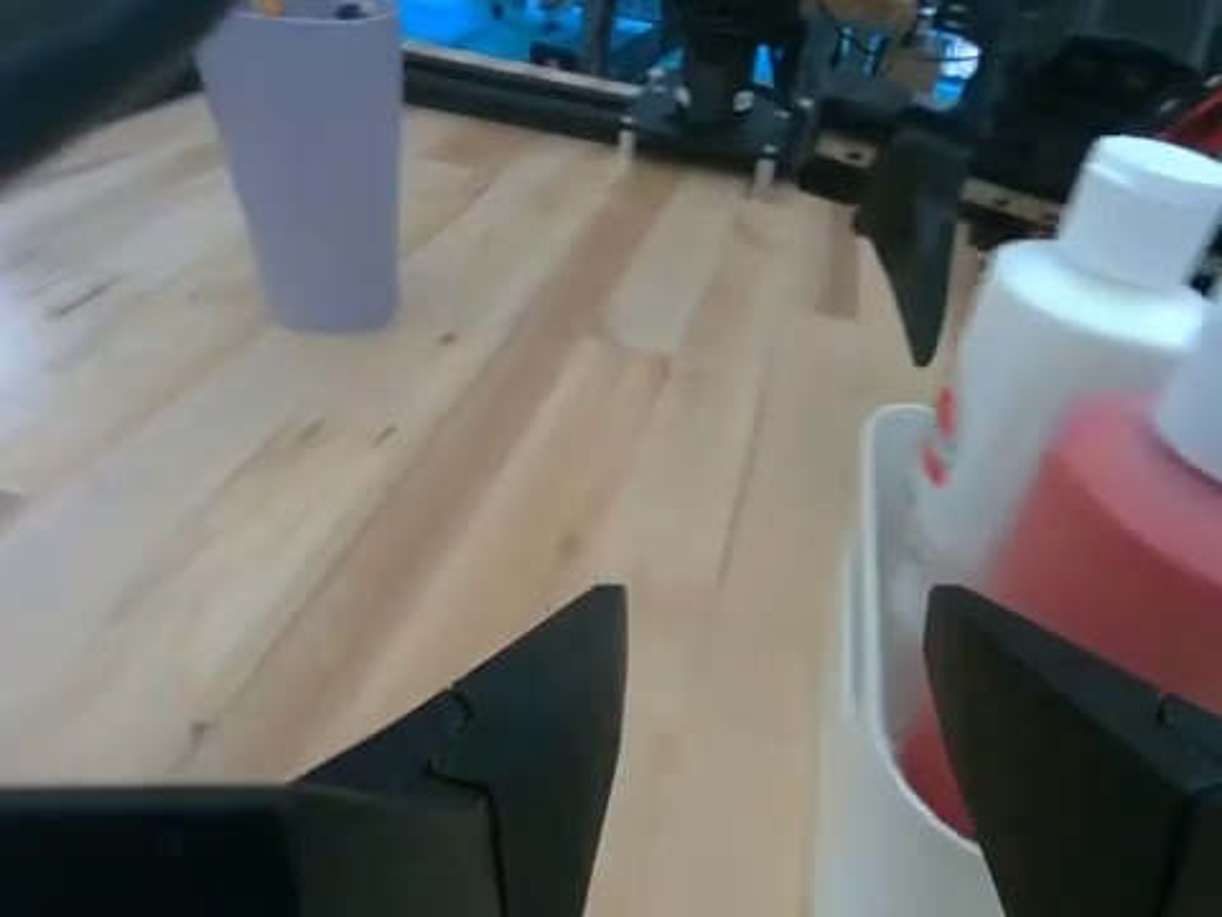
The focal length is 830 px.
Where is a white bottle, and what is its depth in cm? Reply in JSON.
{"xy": [1057, 332], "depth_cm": 16.4}
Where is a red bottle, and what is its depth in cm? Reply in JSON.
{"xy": [1197, 587], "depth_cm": 10.8}
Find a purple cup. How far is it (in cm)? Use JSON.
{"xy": [306, 166], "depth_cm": 32.3}
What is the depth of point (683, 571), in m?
0.289
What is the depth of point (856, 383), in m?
0.412
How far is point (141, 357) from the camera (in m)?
0.337
